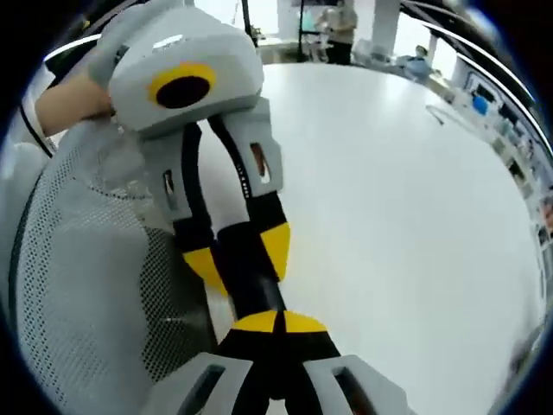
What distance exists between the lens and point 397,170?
0.203 meters

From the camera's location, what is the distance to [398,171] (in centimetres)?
20.2

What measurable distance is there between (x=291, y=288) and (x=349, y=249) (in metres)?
0.063

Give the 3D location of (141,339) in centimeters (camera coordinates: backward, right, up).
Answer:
(-10.8, -12.7, -10.8)

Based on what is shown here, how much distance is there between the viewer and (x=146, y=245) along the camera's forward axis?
0.533 feet

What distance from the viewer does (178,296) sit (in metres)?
0.158

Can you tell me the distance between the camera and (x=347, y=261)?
151 millimetres

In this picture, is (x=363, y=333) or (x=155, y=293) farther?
(x=155, y=293)

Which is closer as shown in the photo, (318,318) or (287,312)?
(287,312)

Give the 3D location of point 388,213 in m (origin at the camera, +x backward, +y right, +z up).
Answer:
(-0.172, 0.119, 0.010)

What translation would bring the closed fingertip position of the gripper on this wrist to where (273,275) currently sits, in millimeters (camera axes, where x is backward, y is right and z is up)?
(-12, -15, 14)

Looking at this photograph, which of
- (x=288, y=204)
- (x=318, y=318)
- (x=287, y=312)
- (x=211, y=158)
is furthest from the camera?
(x=211, y=158)

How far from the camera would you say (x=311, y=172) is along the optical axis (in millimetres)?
202

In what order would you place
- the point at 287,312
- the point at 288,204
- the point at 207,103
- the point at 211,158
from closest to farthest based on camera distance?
the point at 207,103 < the point at 287,312 < the point at 288,204 < the point at 211,158

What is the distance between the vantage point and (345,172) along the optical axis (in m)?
0.201

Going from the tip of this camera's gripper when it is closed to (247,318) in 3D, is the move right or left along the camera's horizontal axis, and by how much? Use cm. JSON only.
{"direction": "left", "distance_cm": 2.8}

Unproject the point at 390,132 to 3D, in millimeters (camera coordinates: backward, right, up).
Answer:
(-249, 198, 160)

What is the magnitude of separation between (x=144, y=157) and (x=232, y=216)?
103 mm

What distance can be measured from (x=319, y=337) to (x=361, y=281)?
8.9 cm

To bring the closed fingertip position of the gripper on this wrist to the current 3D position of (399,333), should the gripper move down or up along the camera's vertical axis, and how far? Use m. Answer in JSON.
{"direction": "down", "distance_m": 0.043}

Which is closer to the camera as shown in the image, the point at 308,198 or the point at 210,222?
the point at 210,222

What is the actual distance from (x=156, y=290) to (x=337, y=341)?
17.8 cm

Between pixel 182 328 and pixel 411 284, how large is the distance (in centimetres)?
23.0

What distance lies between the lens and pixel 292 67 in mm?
461

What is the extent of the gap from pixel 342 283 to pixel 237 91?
6.07 inches

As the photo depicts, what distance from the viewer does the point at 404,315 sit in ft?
0.397

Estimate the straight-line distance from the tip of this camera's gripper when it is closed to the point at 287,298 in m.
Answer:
0.013
